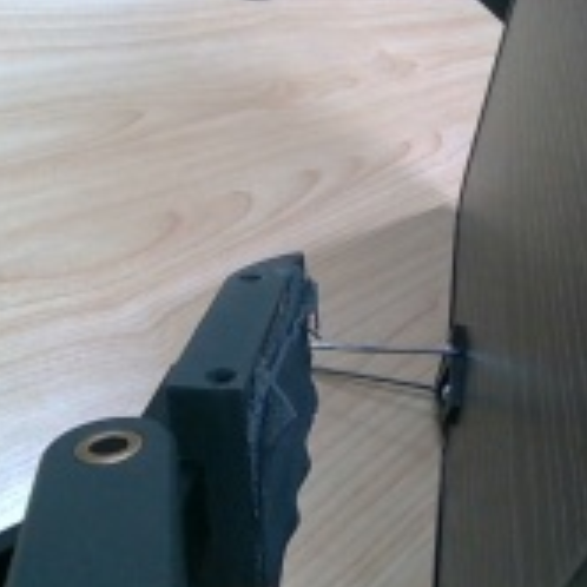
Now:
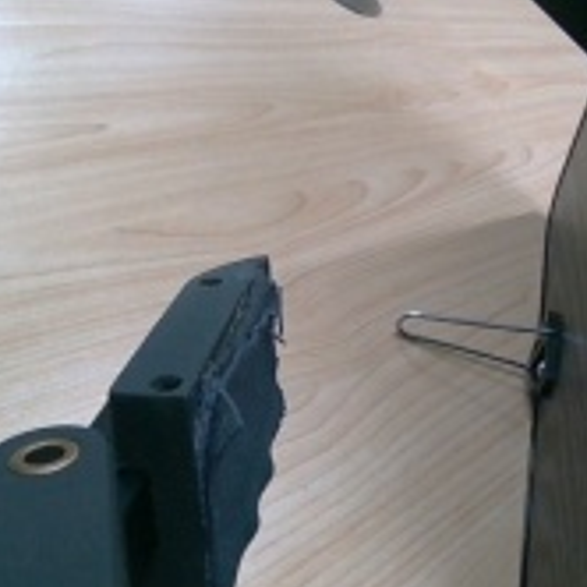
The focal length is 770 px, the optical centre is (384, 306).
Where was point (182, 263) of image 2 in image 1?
[29, 312]
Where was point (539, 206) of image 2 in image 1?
[448, 199]
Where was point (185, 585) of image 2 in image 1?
on the gripper
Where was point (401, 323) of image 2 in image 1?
hidden
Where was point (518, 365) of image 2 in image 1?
[423, 387]
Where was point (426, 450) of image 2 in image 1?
[319, 499]
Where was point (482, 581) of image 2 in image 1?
out of view
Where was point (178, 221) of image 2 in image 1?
[24, 261]
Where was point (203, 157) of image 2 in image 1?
[57, 181]
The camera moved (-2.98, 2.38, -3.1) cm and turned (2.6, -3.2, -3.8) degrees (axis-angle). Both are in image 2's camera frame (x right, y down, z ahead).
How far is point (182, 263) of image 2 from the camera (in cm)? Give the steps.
Match in image 1: (29, 312)
Lens distortion: small
Corrected for the turn = (29, 312) rotated by (-2.6, 3.2, 3.8) degrees = (79, 325)
Parallax in x = 79 − 182 = -103 px
Pixels from centre = 79 − 384 = -305 px
Depth = (focal length × move right − pixels from centre × move ahead) ÷ parallax = (770 × (-2.98) − (-305) × (-3.1)) ÷ (-103) = (-2294.6 − 945.5) ÷ (-103) = -3240.1 ÷ (-103) = 31.5 cm
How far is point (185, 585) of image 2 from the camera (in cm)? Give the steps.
Match in image 1: it moves with the camera, so can't triangulate
Depth by eye ≈ 7.8 cm
